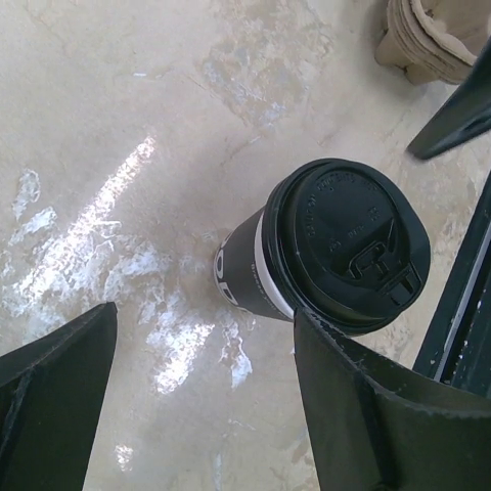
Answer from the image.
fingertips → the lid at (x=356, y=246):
8.6 cm
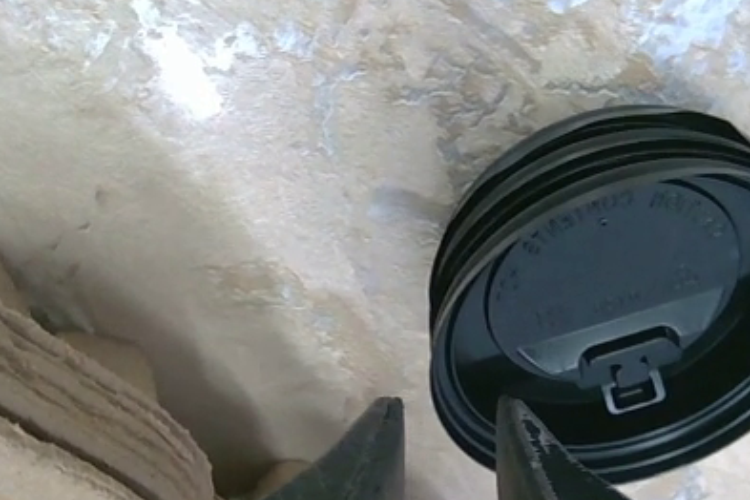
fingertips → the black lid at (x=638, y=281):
5.3 cm
